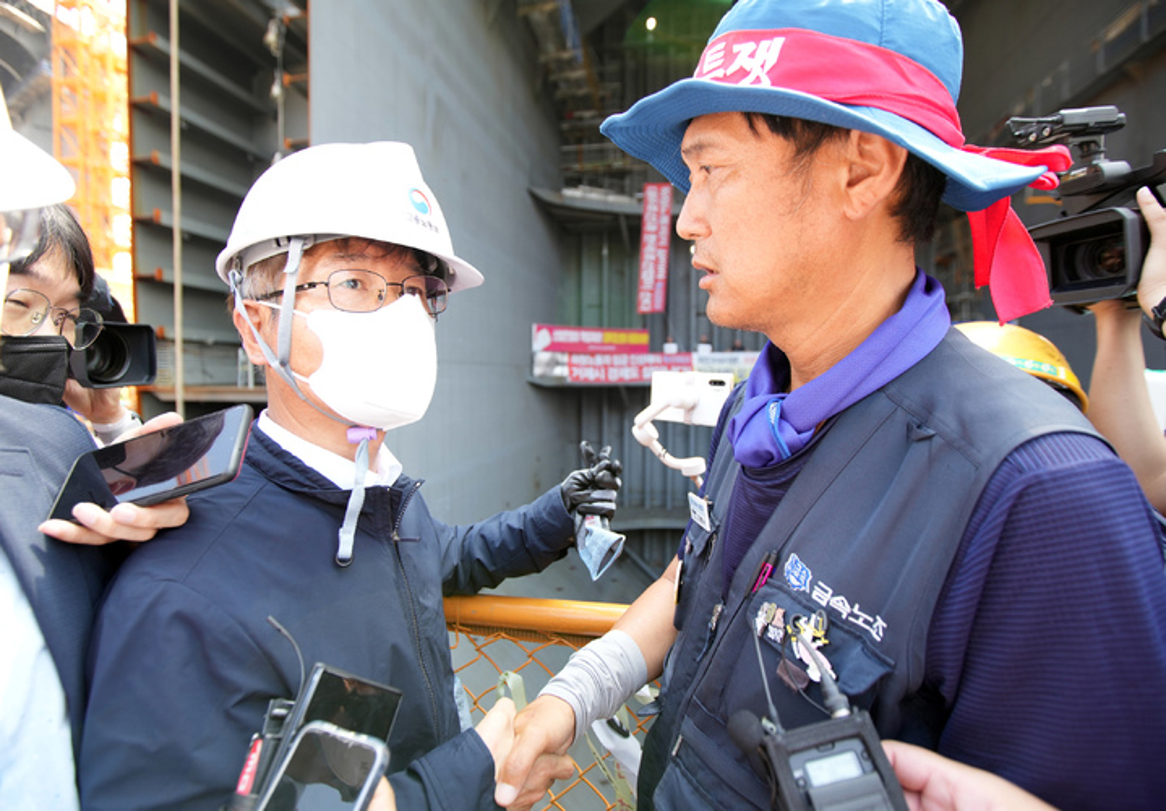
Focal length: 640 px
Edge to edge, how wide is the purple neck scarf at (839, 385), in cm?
7.5 cm

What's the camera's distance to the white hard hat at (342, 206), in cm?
59.2 cm

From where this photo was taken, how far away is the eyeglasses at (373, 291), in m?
0.634 m

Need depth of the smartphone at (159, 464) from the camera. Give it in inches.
19.4 in

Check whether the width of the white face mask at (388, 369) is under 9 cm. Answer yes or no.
No

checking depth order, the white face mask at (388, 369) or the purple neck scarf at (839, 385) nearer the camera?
The purple neck scarf

